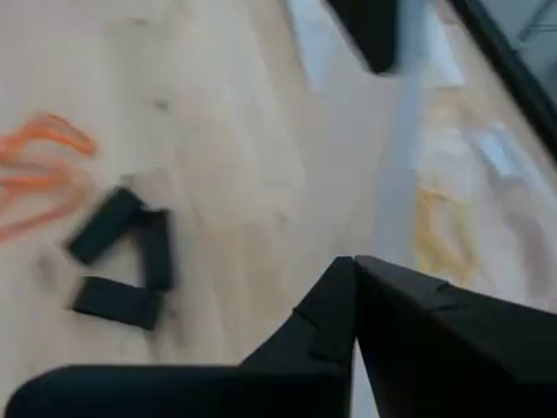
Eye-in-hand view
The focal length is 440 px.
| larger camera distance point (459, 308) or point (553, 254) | Point (553, 254). |
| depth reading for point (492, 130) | 37.9 cm. |
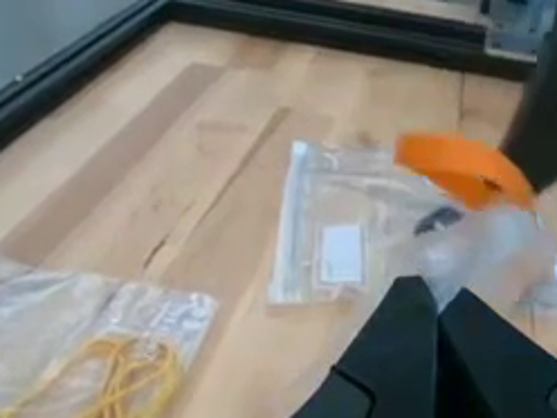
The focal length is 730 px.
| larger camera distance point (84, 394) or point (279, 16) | Point (279, 16). |
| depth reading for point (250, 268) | 37.9 cm. |
